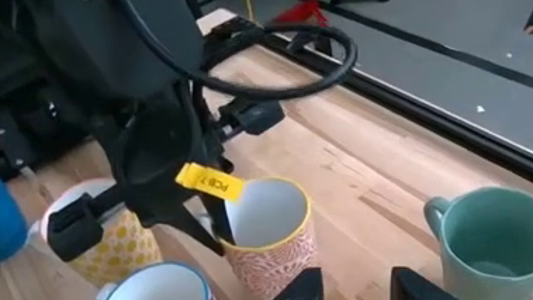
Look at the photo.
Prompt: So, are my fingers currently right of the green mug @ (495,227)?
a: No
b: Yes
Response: a

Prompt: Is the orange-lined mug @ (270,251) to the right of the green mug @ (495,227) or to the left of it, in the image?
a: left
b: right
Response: a

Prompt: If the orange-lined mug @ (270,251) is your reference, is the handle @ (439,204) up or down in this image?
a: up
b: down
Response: a

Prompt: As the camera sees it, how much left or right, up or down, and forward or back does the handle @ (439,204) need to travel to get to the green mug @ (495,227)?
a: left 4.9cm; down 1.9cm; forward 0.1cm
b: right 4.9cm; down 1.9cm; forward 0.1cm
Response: b

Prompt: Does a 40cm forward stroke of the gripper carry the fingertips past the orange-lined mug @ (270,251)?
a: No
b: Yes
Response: b

